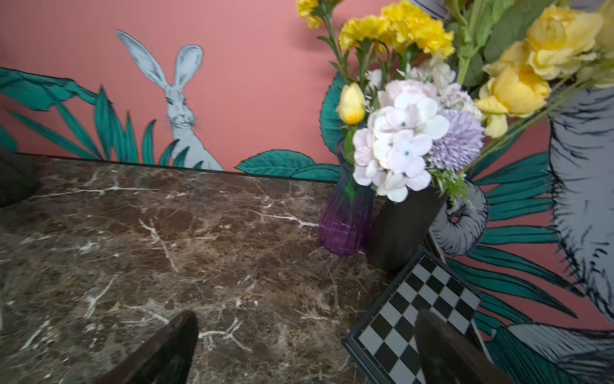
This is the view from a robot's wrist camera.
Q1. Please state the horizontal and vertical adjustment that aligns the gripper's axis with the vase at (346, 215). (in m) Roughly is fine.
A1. Right by 0.08 m, down by 0.12 m.

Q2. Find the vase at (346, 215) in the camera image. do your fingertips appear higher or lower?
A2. Lower.

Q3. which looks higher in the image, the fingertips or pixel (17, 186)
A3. Pixel (17, 186).

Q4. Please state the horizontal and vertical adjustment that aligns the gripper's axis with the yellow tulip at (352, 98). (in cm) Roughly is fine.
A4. Right by 6 cm, up by 7 cm.

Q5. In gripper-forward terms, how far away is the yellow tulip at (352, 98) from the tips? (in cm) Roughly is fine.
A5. Approx. 22 cm.

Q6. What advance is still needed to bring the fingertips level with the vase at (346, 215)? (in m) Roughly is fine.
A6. Approx. 0.28 m.

